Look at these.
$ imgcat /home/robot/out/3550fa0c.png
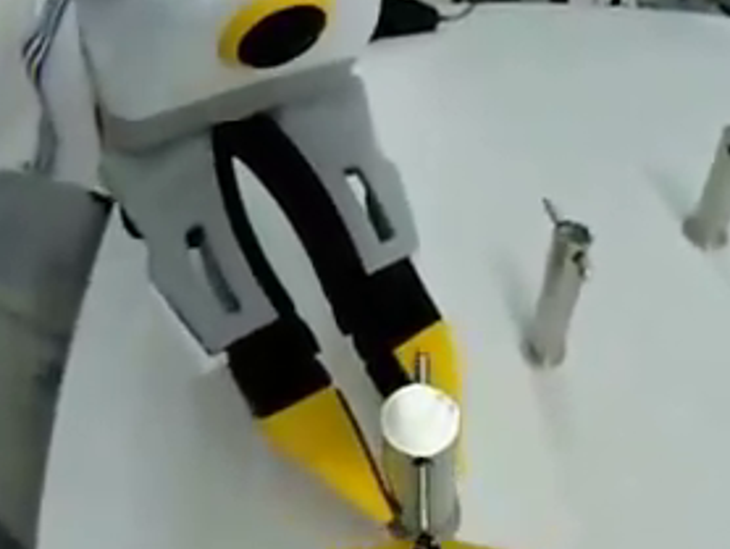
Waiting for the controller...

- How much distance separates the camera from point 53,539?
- 16.6 centimeters
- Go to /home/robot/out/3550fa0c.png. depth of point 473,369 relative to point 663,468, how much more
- 4.1 centimeters
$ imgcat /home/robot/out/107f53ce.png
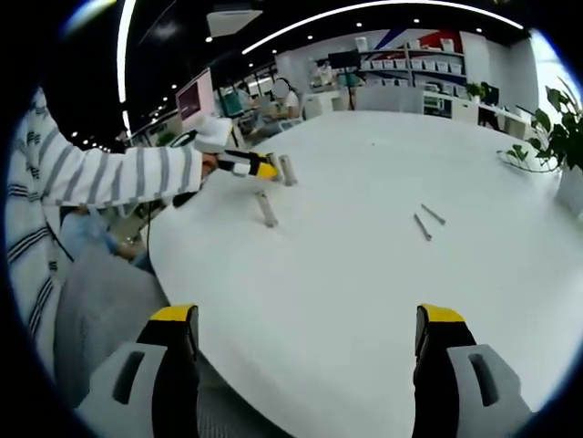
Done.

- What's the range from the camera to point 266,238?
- 28.5 centimeters
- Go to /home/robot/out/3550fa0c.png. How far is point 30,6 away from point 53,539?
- 19.0 centimeters
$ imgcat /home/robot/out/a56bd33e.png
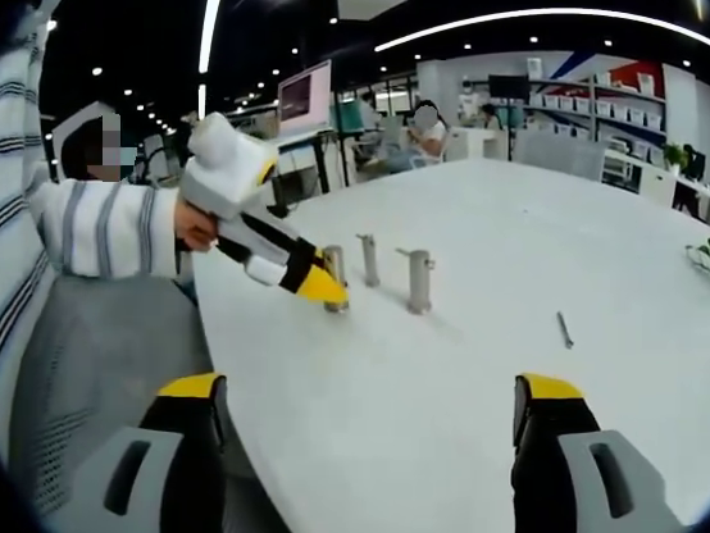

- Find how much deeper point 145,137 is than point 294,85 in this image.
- 293.7 centimeters
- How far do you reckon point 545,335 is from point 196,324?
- 39.7 centimeters
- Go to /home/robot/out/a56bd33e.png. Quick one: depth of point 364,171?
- 242.1 centimeters
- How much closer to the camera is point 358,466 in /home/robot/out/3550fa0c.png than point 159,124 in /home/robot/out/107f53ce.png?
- 349.4 centimeters
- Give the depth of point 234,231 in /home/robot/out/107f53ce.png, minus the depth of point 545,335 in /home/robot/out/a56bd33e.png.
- 11.2 centimeters
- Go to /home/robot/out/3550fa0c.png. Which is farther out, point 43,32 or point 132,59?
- point 43,32
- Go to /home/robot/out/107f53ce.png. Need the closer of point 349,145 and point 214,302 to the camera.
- point 214,302
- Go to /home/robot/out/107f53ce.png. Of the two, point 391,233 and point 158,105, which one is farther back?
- point 158,105
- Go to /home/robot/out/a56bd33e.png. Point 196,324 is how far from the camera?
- 30.2 centimeters
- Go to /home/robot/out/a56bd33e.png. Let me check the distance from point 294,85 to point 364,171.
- 163.9 centimeters
